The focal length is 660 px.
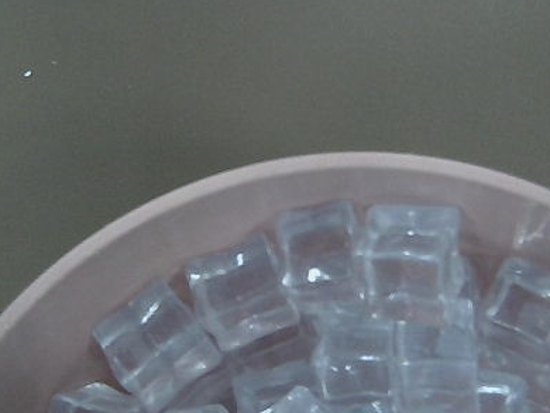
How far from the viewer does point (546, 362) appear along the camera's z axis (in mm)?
164

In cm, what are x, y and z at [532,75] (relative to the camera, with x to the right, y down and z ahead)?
(9.5, -4.8, 24.5)

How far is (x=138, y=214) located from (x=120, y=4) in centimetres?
13.6

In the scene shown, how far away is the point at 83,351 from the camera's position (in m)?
0.154

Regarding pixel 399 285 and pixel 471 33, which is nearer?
pixel 399 285

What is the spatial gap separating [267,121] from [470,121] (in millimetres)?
74

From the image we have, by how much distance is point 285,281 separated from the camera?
0.520 ft

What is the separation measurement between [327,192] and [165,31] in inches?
5.00

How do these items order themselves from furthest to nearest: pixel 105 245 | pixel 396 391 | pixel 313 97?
pixel 313 97
pixel 396 391
pixel 105 245

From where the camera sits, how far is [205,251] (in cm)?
15.5

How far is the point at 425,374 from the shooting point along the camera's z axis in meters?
0.161

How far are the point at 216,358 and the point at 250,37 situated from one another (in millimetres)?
133

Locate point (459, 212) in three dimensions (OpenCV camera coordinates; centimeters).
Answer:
(4.3, 0.1, 15.5)

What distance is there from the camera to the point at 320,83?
0.244 metres

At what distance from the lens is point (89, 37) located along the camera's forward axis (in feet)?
0.810

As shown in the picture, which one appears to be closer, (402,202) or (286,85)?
(402,202)

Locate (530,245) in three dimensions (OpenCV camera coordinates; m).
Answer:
(0.063, 0.010, 0.161)

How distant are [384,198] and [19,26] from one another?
168mm

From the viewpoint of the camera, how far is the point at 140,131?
241 mm

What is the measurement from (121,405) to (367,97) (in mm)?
142

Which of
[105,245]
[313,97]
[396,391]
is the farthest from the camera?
[313,97]

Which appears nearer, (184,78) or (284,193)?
(284,193)

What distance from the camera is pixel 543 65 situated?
24.6 cm
